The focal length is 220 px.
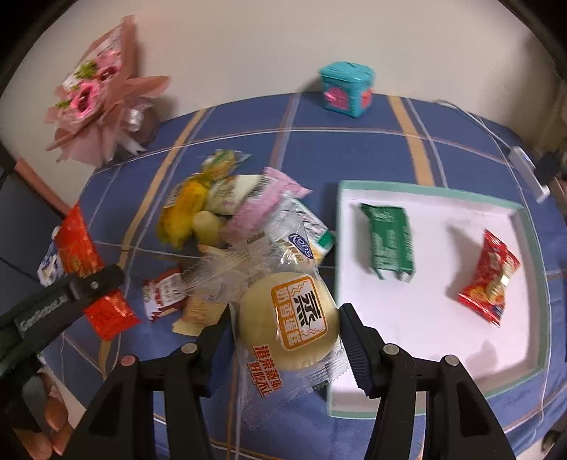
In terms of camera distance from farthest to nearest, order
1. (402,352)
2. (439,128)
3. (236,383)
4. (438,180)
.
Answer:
(439,128), (438,180), (236,383), (402,352)

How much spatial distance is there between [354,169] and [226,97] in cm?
36.2

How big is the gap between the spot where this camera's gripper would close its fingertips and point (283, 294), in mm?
34

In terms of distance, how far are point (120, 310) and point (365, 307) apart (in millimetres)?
213

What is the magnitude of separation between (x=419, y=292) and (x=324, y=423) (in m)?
0.16

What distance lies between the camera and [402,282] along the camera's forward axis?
0.645ft

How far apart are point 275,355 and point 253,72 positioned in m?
0.50

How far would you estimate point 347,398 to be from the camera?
161 mm

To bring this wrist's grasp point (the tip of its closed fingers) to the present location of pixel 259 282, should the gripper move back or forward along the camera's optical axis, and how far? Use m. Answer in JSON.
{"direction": "back", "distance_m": 0.023}

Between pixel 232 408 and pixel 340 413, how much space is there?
0.11 m

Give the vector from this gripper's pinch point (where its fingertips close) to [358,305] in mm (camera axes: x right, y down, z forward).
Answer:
(67, 18, 67)

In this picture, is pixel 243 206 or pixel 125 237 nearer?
pixel 243 206

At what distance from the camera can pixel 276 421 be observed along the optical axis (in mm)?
161

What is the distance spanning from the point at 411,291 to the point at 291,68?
1.475 feet

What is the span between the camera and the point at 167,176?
0.33 meters

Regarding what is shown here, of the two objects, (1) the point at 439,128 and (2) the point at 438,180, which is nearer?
(2) the point at 438,180

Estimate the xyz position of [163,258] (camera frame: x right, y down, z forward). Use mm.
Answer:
(-165, 13, 259)

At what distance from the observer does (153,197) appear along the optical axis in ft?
1.04

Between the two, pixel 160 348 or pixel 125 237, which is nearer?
pixel 160 348

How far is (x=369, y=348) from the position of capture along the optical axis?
7.5cm

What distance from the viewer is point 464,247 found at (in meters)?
0.20

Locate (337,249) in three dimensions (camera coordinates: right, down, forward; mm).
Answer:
(46, 0, 196)

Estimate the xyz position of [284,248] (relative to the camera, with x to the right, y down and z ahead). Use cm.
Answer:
(-0.2, 0.0, 11.7)

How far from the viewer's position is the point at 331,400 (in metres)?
0.14

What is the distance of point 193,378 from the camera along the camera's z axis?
0.06m

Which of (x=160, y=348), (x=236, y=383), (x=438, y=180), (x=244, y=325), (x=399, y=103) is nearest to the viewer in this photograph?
(x=244, y=325)

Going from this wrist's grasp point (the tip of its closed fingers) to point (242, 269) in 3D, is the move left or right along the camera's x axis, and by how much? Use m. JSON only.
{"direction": "left", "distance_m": 0.025}
